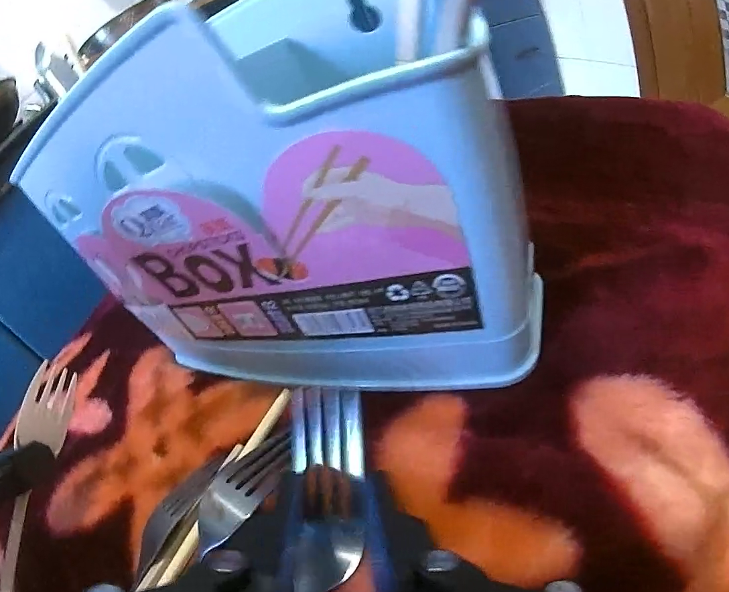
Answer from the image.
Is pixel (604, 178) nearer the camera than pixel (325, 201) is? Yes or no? No
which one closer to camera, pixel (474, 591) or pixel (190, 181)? Pixel (474, 591)
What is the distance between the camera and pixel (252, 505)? 11.5 cm
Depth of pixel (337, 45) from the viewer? 12.3 cm
